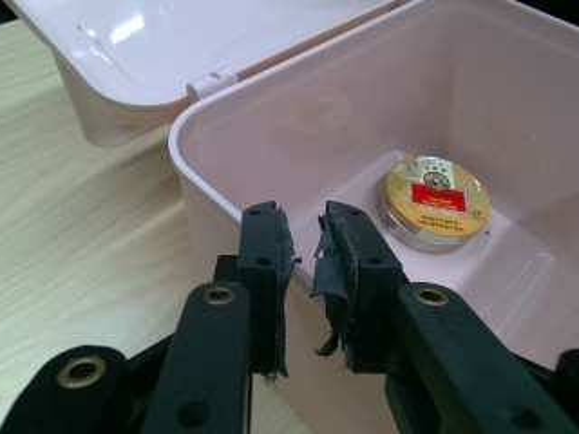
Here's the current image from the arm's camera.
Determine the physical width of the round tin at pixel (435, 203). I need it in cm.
6.7

